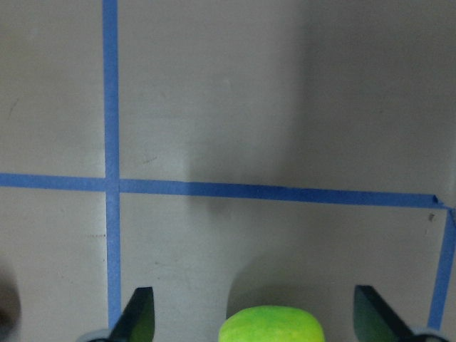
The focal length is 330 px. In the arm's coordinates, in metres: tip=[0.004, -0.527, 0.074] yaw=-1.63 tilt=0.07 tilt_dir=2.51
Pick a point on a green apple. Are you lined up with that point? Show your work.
Green apple: pixel (268, 323)
Spot straight below the gripper: (251, 235)
Error right in the image ≈ 0.010 m
Error up in the image ≈ -0.044 m
Image right, in the arm's axes = (cos(yaw), sin(yaw)) = (cos(-1.63), sin(-1.63)) = (-0.059, -0.998)
Image up, in the arm's axes = (-sin(yaw), cos(yaw)) = (0.998, -0.059)
Move = error right × image right + error up × image up = 0.010 × (-0.059, -0.998) + (-0.044) × (0.998, -0.059) = (-0.045, -0.007) m
Goal = tip + move = (0.004, -0.527) + (-0.045, -0.007) = (-0.041, -0.534) m
Length of the move = √((-0.045)² + (-0.007)²) = 0.046 m
Lined up (within 0.02 m)? 0.046 ≥ 0.02, so no
